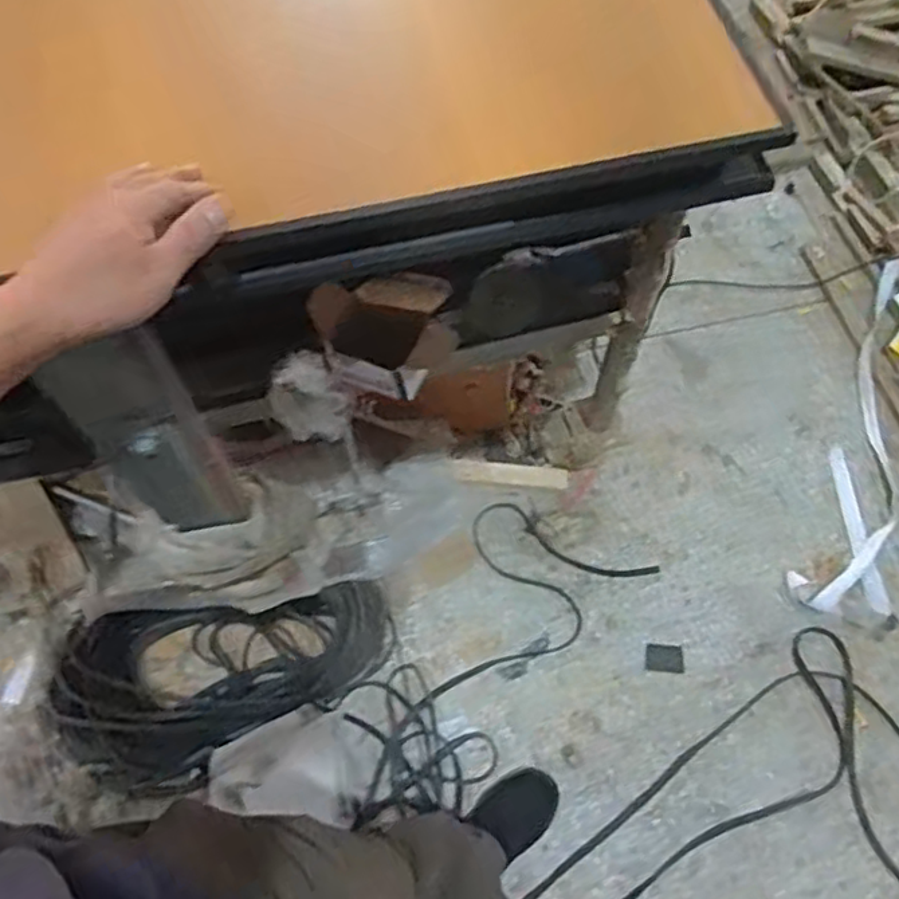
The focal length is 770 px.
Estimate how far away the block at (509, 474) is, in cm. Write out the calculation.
Endpoints: (451, 470), (569, 481)
True size ≈ 23.9 cm
Apparent size = sqrt((569 - 451)^2 + (481 - 470)^2) = 119 px
Distance from the camera = focal length * true size / apparent size = 770 * 23.9 / 119 = 154.6 cm
